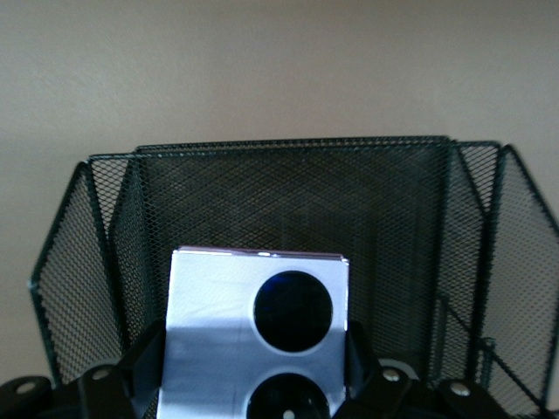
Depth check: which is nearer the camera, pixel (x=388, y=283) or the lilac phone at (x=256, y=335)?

the lilac phone at (x=256, y=335)

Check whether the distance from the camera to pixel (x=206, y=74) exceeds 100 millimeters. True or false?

true

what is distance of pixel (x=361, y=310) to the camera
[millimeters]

approx. 297 millimeters

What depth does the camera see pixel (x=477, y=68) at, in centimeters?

approx. 25.4 centimeters

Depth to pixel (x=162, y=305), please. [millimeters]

approx. 286 millimeters

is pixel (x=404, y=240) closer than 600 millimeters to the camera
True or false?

true

